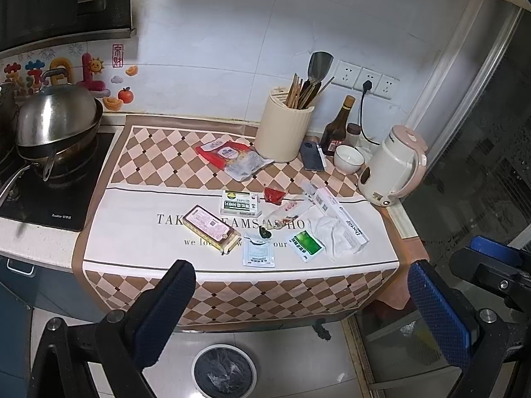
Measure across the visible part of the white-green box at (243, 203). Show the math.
True size ≈ 10.1 cm
Opposite edges: (221, 202), (259, 205)
Apparent size = √((259 − 221)² + (205 − 202)²) = 38 px
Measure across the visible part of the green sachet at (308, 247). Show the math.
True size ≈ 7.2 cm
Opposite edges: (296, 234), (315, 255)
Apparent size = √((315 − 296)² + (255 − 234)²) = 28 px
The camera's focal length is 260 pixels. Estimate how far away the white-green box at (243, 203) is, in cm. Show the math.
Depth = focal length × true size ÷ apparent size = 260 × 10.1 ÷ 38 = 69.1 cm
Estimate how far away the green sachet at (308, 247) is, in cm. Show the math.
Depth = focal length × true size ÷ apparent size = 260 × 7.2 ÷ 28 = 66.9 cm
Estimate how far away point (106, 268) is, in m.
0.412
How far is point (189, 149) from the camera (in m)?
0.748
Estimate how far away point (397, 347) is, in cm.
95.4
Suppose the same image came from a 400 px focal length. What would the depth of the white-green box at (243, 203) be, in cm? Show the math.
Depth = focal length × true size ÷ apparent size = 400 × 10.1 ÷ 38 = 106.3 cm
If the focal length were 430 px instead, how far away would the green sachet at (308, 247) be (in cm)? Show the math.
Depth = focal length × true size ÷ apparent size = 430 × 7.2 ÷ 28 = 110.6 cm
